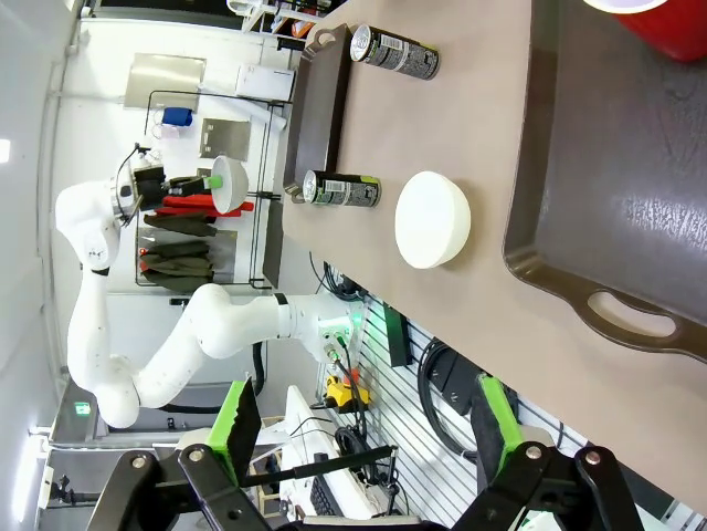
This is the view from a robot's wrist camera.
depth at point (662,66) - 0.218 meters
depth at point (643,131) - 0.252 meters
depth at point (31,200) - 2.807 meters
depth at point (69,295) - 3.492 meters
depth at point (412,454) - 0.756 meters
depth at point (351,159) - 0.724 meters
